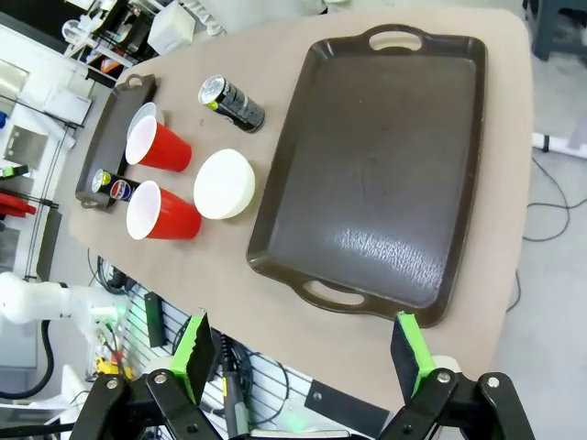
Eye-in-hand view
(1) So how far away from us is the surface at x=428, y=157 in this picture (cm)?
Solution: about 39.4 centimeters
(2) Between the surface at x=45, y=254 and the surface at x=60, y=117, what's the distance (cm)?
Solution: about 175.5 centimeters
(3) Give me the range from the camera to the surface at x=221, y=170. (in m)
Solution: about 0.520 meters
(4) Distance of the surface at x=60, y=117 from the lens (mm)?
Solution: about 3147 millimeters
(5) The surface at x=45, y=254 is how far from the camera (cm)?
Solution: about 344.6 centimeters
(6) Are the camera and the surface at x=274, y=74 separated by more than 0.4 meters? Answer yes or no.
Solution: yes
